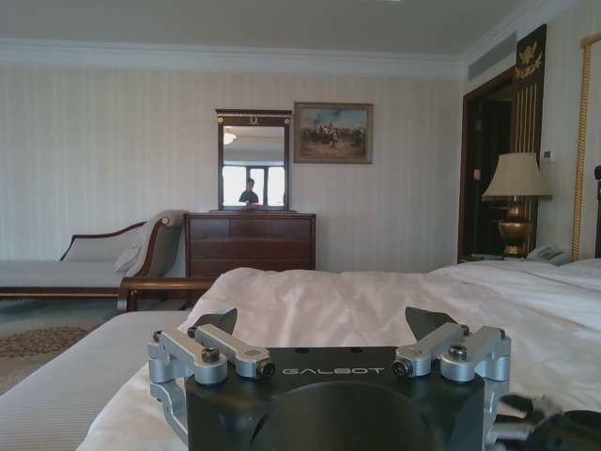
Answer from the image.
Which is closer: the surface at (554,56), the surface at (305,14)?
the surface at (554,56)

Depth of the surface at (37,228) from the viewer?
363 centimeters

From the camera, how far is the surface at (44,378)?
106 centimeters

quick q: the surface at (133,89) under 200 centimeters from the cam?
no

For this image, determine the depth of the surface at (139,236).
313 centimeters

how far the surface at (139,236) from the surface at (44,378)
220 centimeters

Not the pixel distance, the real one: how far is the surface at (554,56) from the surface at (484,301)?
232 centimeters

